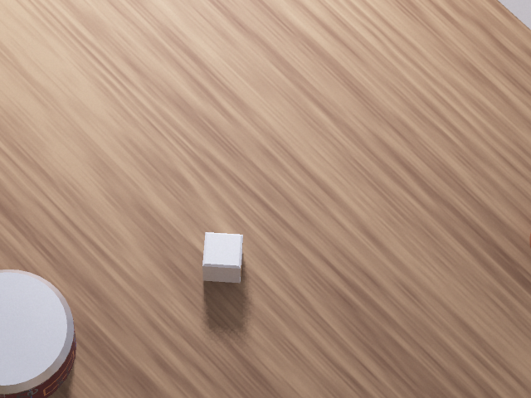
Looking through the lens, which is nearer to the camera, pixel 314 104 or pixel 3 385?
pixel 3 385

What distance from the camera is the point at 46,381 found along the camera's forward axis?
4.686 ft

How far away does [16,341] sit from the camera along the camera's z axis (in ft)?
4.704

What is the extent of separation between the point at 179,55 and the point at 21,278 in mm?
210

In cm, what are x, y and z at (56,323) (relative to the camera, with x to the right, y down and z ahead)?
(-13.0, 7.8, 144.0)

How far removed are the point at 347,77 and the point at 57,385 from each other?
0.971ft

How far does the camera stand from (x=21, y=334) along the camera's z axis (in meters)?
1.436

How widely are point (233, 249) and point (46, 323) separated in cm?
13.0

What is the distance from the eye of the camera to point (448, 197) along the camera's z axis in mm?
1525

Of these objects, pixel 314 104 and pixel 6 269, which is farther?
pixel 314 104

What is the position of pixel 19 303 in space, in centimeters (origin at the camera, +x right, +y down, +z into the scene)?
(-15.3, 6.5, 144.6)

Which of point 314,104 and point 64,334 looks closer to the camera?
point 64,334

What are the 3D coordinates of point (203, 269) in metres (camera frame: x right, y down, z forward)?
(-0.039, 0.045, 1.478)

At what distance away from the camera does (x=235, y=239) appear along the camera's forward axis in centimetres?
148.1

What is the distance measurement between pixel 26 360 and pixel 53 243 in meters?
0.104

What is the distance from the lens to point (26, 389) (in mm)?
1423

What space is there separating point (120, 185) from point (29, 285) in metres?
0.110

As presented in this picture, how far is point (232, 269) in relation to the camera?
4.841 feet

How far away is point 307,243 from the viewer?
1508mm

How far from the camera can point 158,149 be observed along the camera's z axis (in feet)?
5.045

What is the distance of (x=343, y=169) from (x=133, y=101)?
0.149m
